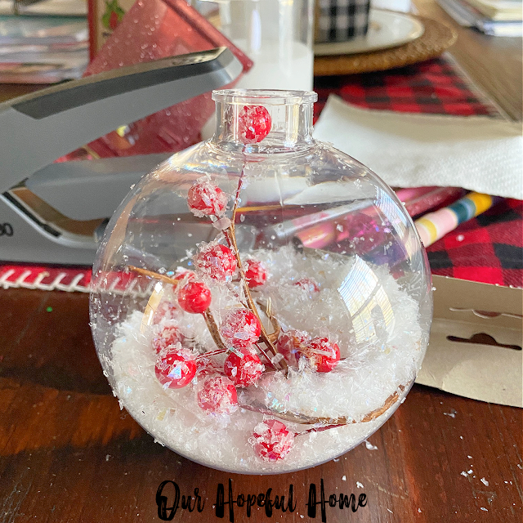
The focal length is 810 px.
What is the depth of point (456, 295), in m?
0.398
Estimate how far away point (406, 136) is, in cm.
56.7
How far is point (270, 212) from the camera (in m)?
0.381
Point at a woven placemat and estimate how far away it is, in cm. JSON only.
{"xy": [392, 55], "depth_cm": 72.4}
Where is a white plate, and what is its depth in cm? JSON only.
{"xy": [377, 34], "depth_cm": 77.1}
